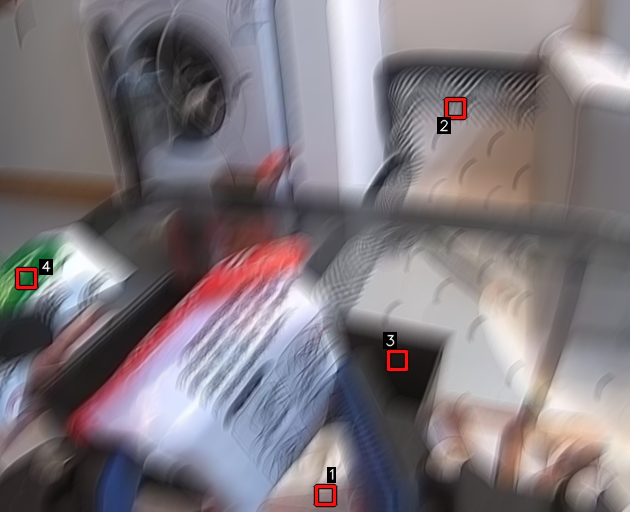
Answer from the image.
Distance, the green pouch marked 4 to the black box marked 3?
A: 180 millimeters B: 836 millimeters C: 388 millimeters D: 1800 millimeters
A: 180 millimeters
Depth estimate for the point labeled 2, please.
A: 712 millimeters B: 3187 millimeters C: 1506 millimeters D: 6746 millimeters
C: 1506 millimeters
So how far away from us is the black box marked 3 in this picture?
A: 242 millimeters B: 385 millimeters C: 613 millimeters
A: 242 millimeters
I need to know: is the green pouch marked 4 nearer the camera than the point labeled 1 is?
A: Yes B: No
B: No
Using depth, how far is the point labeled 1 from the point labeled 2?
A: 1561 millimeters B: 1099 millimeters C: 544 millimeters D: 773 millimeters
A: 1561 millimeters
